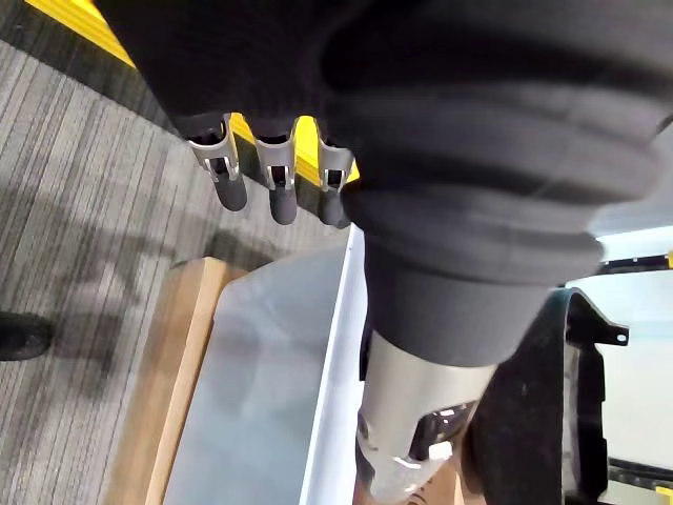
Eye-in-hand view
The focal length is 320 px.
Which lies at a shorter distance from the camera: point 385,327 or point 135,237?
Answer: Measured from the camera, the closer of point 385,327 and point 135,237 is point 385,327.
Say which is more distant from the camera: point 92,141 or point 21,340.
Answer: Of point 92,141 and point 21,340, the camera is farther from point 92,141.
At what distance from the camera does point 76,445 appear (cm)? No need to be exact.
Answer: Point 76,445 has a depth from the camera of 46 centimetres.
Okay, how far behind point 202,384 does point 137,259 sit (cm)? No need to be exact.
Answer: Relative to point 202,384, point 137,259 is further back by 8 centimetres.
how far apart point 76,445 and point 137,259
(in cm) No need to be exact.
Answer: Measured in 3D, the distance from point 76,445 to point 137,259 is 28 centimetres.
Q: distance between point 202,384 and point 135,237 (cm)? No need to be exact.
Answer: The distance from point 202,384 to point 135,237 is 28 centimetres.
